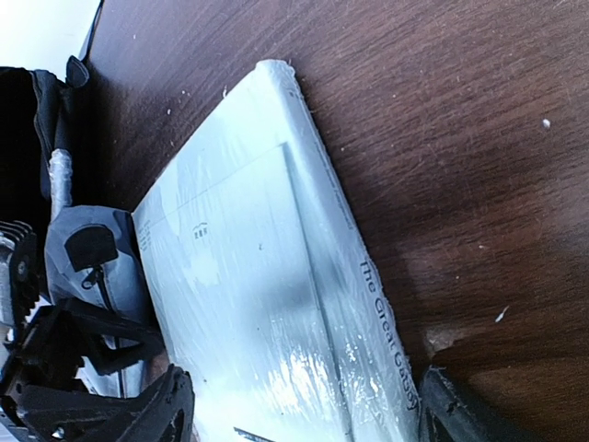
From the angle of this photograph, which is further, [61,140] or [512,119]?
[61,140]

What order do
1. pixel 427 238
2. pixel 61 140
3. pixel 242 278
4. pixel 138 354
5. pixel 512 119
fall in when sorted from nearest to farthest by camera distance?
pixel 512 119, pixel 427 238, pixel 242 278, pixel 138 354, pixel 61 140

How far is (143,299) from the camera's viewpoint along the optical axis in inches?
7.86

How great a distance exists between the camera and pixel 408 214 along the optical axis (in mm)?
96

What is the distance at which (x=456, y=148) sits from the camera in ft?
0.276

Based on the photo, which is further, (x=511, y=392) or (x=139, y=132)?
(x=139, y=132)

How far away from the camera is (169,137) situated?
0.637 ft

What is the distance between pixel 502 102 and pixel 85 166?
1.292 feet

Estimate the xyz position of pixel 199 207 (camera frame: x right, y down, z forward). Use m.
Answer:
(-0.045, -0.005, 0.137)

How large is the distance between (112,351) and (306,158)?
20.8 centimetres

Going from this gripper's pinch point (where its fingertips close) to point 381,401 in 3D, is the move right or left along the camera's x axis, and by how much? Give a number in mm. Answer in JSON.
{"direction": "right", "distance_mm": 24}

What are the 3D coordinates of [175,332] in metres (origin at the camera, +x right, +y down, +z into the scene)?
(-0.072, 0.067, 0.165)

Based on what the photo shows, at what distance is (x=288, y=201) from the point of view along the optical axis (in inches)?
3.98

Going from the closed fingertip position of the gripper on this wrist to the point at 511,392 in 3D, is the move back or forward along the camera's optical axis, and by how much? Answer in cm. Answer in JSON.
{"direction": "back", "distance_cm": 1.9}

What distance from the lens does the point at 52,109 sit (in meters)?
0.228

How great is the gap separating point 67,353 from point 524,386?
0.254 metres

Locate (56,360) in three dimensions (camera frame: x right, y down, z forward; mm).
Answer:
(-157, 91, 145)

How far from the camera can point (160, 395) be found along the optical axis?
0.071m

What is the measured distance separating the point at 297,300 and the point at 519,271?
70 mm

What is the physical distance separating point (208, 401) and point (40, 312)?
0.140 m

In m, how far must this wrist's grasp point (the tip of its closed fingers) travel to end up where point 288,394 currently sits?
0.019

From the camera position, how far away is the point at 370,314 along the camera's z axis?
8.9cm

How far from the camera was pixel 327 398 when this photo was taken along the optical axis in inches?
3.71

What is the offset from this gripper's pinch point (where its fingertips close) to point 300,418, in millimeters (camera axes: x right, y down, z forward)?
(-1, 21, 10)

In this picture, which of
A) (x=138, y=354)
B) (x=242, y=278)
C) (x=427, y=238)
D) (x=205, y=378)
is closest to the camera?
(x=427, y=238)

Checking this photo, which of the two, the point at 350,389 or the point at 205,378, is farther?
the point at 205,378

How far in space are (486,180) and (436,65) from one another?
0.131 feet
